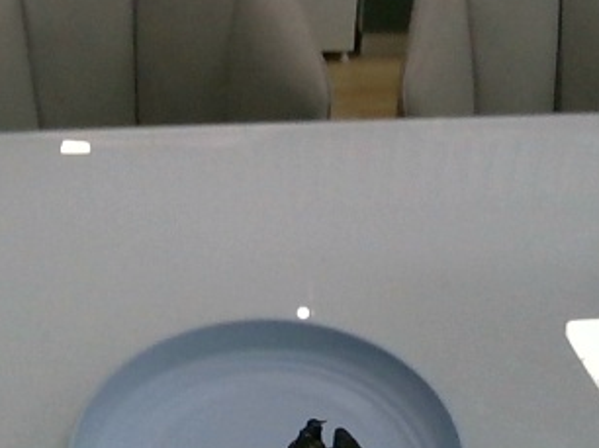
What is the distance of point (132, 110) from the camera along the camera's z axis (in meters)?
0.978

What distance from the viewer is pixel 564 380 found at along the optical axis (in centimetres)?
47.4

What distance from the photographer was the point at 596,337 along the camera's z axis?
512 millimetres

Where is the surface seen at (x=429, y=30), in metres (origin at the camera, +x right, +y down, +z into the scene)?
(0.150, -0.225, 0.936)

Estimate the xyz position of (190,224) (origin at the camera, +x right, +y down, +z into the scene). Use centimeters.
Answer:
(-8.9, 0.0, 63.7)

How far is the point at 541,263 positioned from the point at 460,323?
0.343 ft

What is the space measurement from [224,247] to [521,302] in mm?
220

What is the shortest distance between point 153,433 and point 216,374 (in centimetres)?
5.6

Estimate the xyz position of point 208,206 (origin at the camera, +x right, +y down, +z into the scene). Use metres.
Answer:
(-0.078, -0.015, 0.662)

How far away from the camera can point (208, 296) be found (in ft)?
1.780

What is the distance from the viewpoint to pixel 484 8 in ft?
3.190

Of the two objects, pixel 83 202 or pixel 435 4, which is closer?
pixel 83 202

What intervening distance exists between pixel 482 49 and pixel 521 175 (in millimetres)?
305

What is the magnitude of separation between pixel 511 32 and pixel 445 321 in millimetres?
574

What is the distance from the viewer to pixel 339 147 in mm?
775

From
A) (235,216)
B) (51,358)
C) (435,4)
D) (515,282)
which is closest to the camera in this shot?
(51,358)

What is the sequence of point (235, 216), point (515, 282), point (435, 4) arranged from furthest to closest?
point (435, 4), point (235, 216), point (515, 282)

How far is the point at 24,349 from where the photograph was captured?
483 millimetres

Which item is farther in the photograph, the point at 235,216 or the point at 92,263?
the point at 235,216

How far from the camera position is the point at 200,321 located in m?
0.515

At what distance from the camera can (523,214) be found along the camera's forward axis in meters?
0.657

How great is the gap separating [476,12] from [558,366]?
0.595m

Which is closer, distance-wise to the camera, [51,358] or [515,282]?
[51,358]
